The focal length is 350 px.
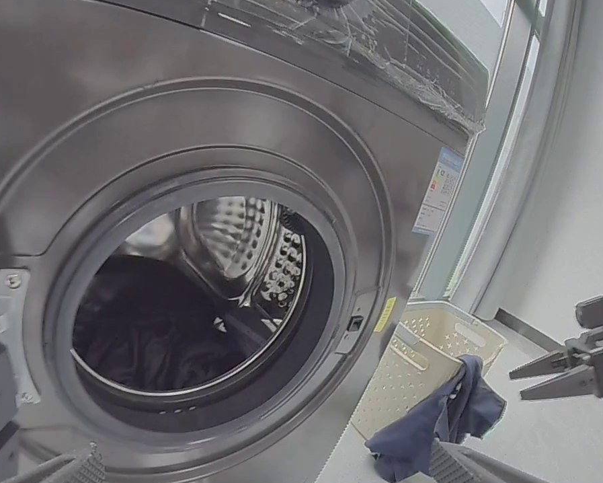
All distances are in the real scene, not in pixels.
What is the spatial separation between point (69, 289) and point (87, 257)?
0.03 metres

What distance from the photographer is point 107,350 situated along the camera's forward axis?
470 millimetres

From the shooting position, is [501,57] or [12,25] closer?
[12,25]

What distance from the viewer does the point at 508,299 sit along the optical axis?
7.499ft

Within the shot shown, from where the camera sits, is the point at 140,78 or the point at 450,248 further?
the point at 450,248

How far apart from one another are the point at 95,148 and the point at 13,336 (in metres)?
0.16

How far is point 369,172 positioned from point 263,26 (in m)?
0.18

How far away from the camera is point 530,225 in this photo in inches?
84.37

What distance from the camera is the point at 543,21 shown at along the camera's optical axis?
1750 mm

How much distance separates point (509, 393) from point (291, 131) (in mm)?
1596

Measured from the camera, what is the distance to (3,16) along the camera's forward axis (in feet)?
0.45

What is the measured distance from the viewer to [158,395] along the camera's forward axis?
1.298 feet

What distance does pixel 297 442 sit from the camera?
0.48 metres

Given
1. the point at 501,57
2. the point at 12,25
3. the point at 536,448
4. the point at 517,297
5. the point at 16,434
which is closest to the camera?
the point at 12,25

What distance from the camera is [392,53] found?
0.30 metres

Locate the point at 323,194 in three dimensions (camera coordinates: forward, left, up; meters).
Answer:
(0.337, -0.022, 0.045)

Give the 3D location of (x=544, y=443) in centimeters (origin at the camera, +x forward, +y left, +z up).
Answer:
(104.6, -93.8, -72.4)

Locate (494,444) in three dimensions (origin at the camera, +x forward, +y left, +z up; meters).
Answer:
(0.979, -0.662, -0.655)

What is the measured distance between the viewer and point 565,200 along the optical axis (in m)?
1.99

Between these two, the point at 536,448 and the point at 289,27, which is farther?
the point at 536,448

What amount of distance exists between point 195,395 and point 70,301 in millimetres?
253

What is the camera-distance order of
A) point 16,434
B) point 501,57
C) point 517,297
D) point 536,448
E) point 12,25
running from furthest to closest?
point 517,297 → point 501,57 → point 536,448 → point 16,434 → point 12,25

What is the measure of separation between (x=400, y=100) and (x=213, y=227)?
374mm
